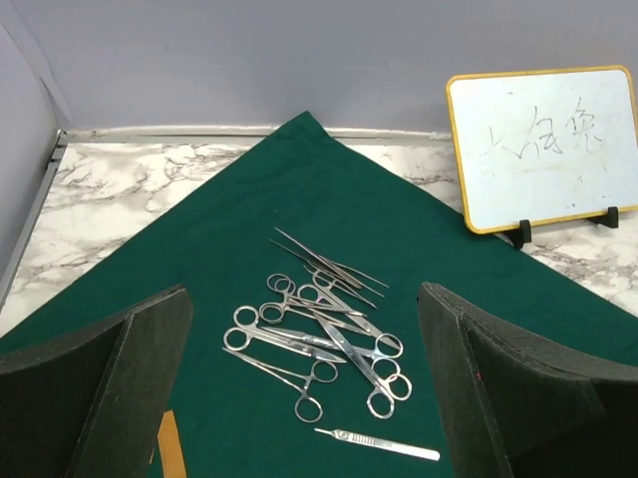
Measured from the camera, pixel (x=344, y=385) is 41.3 centimetres away.
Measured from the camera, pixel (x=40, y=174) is 55.3 centimetres away.
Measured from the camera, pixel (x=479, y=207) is 51.0 centimetres away.
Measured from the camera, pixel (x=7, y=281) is 45.1 centimetres away.
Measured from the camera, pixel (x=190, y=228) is 50.0 centimetres away.
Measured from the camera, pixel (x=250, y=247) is 49.5 centimetres away.
